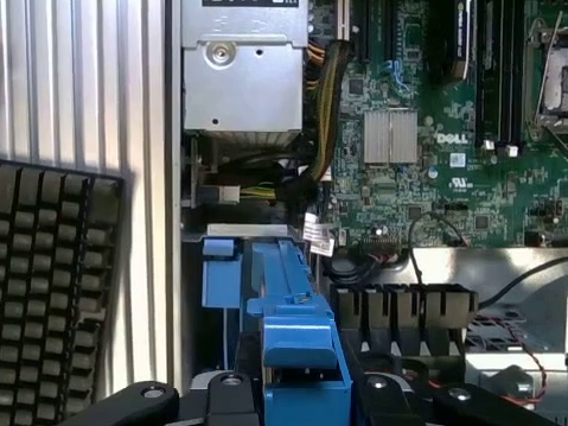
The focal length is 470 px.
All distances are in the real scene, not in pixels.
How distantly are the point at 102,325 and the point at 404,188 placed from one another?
11.28 inches

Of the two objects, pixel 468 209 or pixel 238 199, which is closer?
pixel 238 199

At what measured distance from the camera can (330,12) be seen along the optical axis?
38.9cm

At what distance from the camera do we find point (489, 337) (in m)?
0.37

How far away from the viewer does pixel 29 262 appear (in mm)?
380

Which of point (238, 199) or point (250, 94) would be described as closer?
point (250, 94)

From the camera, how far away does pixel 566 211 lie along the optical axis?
0.41 meters

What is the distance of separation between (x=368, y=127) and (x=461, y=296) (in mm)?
151

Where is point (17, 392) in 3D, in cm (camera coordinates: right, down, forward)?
(-23.0, 15.5, 39.0)

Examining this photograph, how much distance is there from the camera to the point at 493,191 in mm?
410

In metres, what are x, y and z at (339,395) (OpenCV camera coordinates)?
(0.013, 0.044, 0.114)

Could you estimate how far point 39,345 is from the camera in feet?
1.26

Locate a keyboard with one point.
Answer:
(27, 305)

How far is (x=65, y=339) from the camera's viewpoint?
0.39 m

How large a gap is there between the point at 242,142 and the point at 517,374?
22.1cm

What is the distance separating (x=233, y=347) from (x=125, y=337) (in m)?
0.17

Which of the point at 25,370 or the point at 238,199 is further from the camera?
the point at 25,370

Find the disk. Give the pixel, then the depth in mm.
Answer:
(301,370), 121 mm

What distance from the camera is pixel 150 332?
0.42m
